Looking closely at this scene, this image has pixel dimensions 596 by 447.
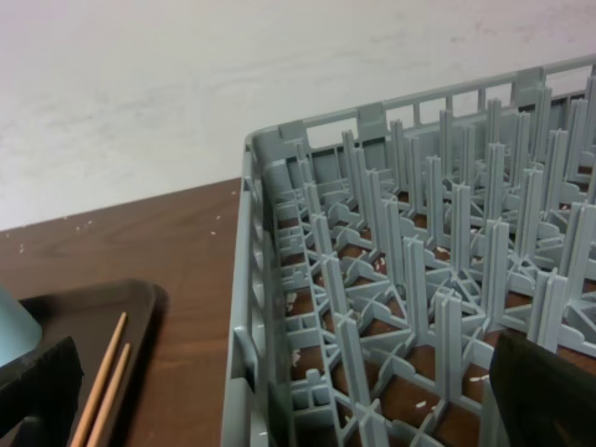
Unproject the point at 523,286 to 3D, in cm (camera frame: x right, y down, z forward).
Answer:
(16.8, 4.7, 30.4)

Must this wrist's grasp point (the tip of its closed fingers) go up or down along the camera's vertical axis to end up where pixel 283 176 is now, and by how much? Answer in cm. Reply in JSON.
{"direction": "up", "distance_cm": 9.1}

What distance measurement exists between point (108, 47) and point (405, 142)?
395mm

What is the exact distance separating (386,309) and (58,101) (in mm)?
514

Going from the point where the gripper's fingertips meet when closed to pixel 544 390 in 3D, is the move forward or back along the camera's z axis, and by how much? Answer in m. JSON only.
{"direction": "back", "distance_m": 0.021}

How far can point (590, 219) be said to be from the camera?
256 millimetres

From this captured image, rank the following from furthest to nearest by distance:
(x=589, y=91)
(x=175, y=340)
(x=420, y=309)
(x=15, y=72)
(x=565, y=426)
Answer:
(x=15, y=72) → (x=589, y=91) → (x=175, y=340) → (x=420, y=309) → (x=565, y=426)

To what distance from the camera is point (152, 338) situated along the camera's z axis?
35.0 cm

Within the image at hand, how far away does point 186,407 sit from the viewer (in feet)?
0.929

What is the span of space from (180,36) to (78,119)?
18.7cm

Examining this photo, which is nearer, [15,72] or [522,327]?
[522,327]

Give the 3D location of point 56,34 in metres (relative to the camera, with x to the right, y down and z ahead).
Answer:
(-0.308, -0.241, 0.499)

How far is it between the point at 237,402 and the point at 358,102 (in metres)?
0.489

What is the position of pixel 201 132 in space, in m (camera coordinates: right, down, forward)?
(-0.138, -0.131, 0.573)

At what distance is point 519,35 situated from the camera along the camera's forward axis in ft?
1.772

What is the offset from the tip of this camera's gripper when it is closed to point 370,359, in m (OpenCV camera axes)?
(0.051, 0.057, 0.177)

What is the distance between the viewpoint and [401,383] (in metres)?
0.259

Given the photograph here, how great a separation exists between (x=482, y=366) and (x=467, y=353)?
1.2 cm

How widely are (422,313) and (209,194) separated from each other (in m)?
0.390

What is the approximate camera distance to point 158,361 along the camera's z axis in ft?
1.068

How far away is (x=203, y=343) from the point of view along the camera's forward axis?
33.4 centimetres

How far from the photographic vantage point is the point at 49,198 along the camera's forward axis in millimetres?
606

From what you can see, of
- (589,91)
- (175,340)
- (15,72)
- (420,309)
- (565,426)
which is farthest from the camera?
(15,72)

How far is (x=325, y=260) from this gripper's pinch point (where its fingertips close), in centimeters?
15.8

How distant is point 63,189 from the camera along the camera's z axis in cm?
60.1

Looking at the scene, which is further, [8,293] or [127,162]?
[127,162]

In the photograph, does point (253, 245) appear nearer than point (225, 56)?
Yes
